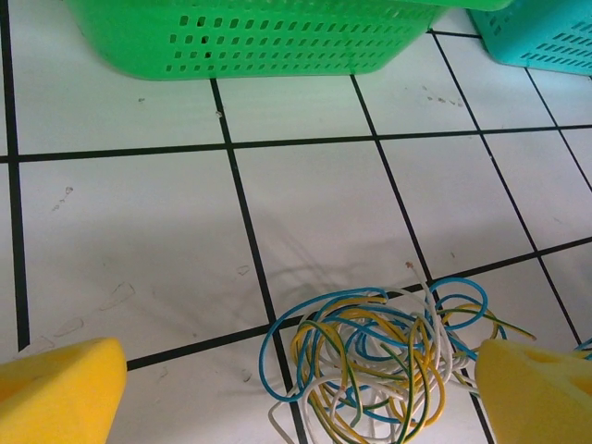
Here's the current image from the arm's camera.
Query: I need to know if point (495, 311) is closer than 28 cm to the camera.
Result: yes
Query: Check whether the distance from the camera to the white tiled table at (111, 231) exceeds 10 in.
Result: no
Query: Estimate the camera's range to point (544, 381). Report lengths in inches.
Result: 2.8 in
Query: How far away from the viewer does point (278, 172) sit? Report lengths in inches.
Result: 8.2 in
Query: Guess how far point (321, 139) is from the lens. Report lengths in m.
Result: 0.227 m
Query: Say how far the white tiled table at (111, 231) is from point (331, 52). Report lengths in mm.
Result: 152 mm
